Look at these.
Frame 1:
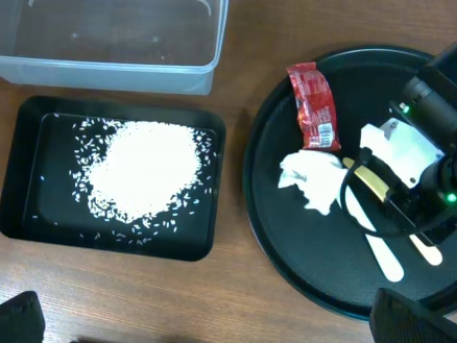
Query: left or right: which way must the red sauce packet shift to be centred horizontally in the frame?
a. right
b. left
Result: b
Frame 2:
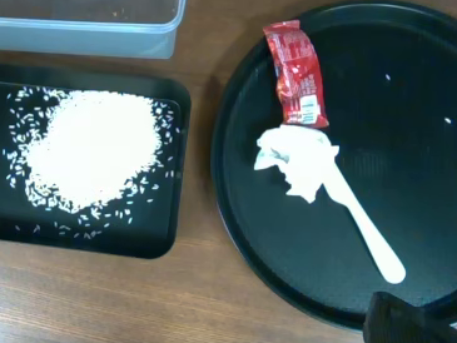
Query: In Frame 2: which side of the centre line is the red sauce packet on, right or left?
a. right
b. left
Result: a
